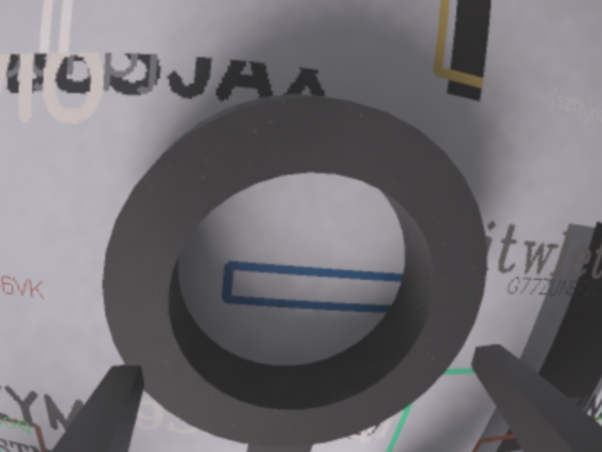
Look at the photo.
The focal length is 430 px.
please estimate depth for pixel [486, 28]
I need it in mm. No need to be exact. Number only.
122
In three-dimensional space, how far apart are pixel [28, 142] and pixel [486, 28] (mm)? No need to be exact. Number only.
150
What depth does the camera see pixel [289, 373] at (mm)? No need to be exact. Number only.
147
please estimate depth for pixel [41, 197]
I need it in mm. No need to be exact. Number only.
118
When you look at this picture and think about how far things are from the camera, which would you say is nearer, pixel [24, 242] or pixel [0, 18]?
pixel [0, 18]
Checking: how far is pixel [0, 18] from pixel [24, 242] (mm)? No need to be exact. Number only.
75
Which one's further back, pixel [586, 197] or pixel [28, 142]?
pixel [586, 197]
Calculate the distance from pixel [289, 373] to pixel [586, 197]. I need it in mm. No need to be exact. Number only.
137
